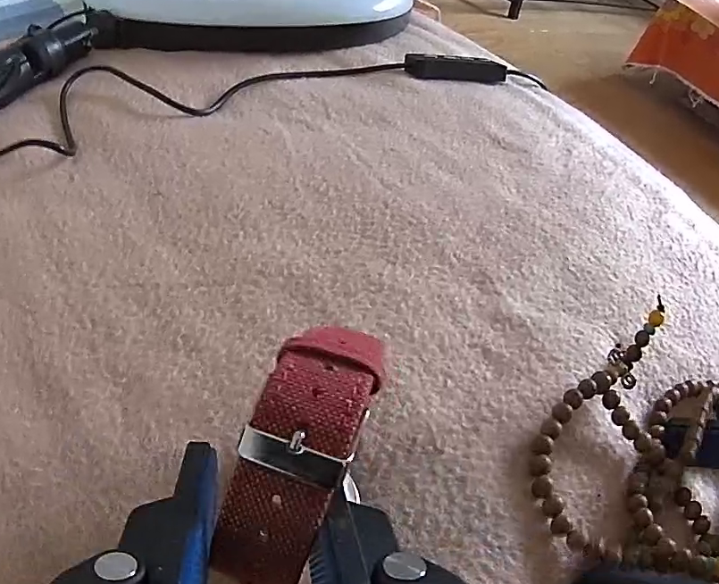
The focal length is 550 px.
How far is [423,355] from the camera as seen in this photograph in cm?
17.5

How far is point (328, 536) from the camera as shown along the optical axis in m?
0.087

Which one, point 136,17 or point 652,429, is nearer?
point 652,429

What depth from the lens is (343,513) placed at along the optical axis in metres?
0.093

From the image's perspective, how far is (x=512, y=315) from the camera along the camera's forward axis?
0.638 feet

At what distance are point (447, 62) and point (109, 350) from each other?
0.870ft

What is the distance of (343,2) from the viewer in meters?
0.311

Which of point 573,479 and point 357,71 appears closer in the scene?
point 573,479

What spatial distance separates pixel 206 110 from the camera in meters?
0.252

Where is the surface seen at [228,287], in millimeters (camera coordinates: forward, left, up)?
(180, 43, 2)

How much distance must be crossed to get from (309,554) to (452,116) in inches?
9.81

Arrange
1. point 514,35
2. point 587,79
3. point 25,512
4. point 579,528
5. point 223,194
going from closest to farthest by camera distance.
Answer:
point 25,512, point 579,528, point 223,194, point 587,79, point 514,35

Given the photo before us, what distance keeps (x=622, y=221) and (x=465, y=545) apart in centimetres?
18.3

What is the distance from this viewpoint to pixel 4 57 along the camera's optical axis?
234 mm

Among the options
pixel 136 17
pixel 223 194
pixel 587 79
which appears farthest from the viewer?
pixel 587 79

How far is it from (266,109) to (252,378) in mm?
158

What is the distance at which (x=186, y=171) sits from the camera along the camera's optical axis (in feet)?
0.720

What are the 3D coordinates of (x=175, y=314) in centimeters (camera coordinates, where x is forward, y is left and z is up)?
(16.9, 5.8, -0.7)

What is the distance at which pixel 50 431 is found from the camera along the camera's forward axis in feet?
0.436

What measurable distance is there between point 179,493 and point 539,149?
0.257 meters

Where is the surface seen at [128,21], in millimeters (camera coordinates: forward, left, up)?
(289, 134, 170)

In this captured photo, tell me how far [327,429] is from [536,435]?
0.091 m

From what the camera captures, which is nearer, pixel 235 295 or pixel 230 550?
pixel 230 550
